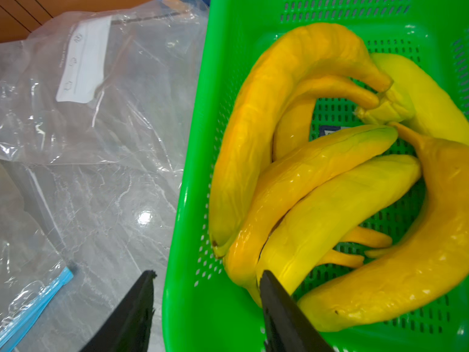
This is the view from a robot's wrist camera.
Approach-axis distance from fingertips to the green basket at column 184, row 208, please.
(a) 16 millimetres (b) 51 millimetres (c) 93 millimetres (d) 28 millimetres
b

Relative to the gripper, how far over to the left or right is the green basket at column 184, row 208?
Left by 17 millimetres

